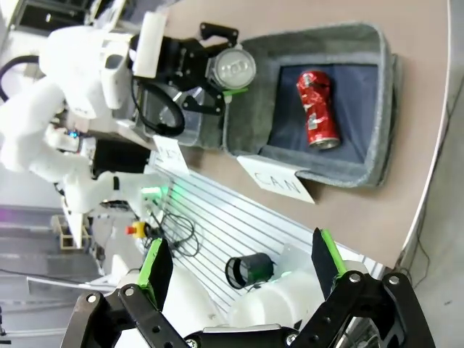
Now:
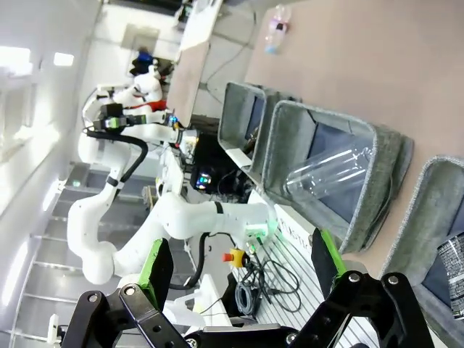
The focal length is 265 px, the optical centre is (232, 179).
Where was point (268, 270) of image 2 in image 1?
[167, 229]
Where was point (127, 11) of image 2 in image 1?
[31, 37]
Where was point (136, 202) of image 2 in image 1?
[46, 234]
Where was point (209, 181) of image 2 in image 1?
hidden
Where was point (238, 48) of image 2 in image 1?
hidden
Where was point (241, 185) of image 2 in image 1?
hidden
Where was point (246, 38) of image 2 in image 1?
hidden
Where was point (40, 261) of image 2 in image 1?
out of view
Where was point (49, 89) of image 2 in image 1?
out of view
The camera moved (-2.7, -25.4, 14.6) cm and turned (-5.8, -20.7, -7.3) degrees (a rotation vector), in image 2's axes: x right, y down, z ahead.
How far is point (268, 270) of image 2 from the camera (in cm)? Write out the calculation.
Same point in image 1: (167, 229)
Lens distortion: too large to triangulate
Depth ≈ 93.5 cm
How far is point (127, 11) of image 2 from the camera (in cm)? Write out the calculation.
Same point in image 1: (31, 37)
Lens distortion: too large to triangulate
Depth ≈ 411.6 cm
